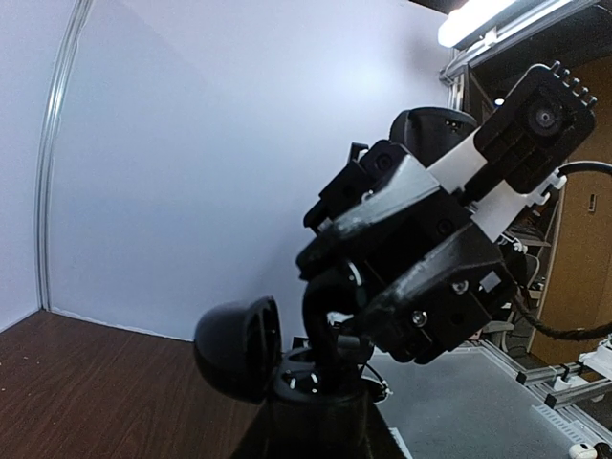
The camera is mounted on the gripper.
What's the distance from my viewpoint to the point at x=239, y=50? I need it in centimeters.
Around 66.2 cm.
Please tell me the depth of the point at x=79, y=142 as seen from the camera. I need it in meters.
0.638 m.
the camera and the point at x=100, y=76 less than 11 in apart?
no
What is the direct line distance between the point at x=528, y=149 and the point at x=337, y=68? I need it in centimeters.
Around 69.5 cm, point to point.
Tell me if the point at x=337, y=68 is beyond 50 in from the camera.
no
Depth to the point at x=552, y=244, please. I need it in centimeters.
The point at x=552, y=244 sits about 239.3 cm away.
